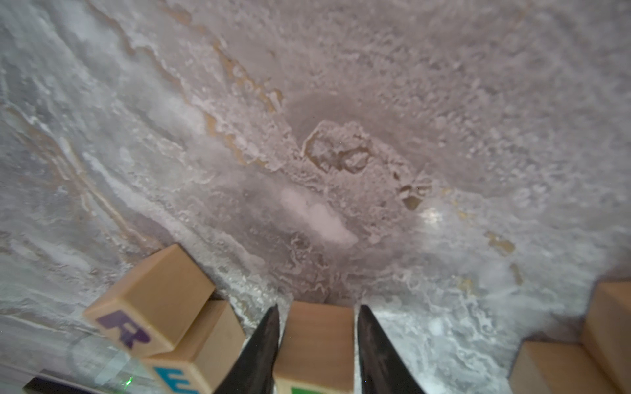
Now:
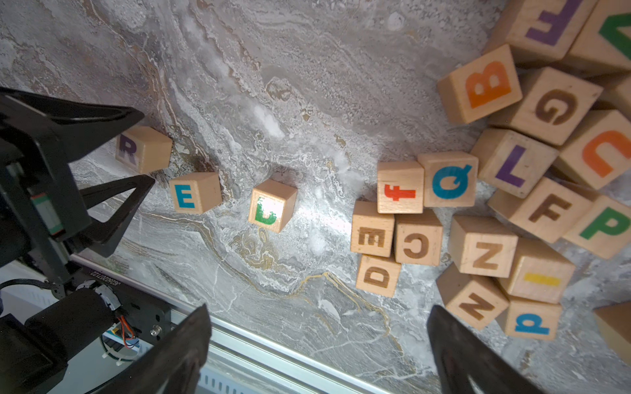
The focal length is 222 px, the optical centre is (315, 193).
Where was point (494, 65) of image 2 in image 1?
out of view
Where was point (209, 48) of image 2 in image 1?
[144, 75]
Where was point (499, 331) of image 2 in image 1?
out of view
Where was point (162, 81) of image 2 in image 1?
[72, 161]
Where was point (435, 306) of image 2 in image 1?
moved
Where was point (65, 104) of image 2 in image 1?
moved
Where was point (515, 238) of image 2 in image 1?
out of view
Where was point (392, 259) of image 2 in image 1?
out of view
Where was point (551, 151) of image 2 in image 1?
out of view
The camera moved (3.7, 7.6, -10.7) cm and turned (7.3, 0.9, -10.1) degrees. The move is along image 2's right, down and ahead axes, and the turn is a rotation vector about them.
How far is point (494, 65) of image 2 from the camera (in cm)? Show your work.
Match in image 1: out of view, so can't triangulate
Estimated depth ≈ 12.0 cm
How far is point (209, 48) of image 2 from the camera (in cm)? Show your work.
Match in image 1: (144, 75)
Lens distortion: small, but non-square pixels can throw off triangulation
Estimated depth ≈ 18.3 cm
